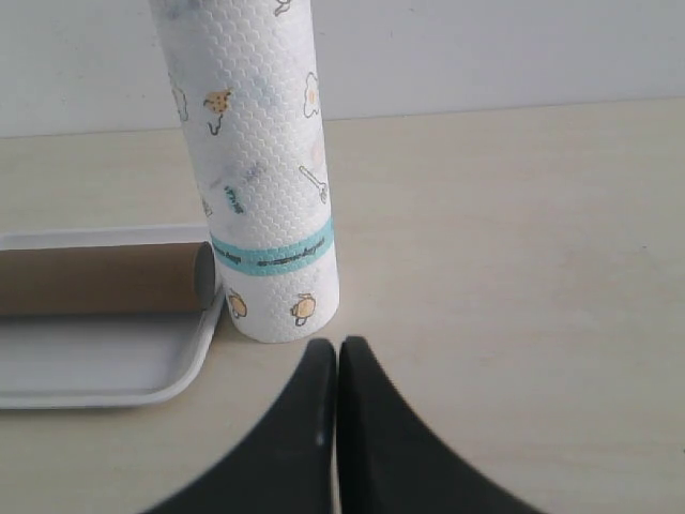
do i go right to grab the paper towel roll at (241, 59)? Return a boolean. False
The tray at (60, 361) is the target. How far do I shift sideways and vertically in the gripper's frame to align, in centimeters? Move the gripper 19.1 cm left and 13.8 cm down.
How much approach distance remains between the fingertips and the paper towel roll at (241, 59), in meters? Approx. 0.171 m.
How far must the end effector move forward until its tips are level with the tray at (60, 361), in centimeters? 21.6 cm or so.
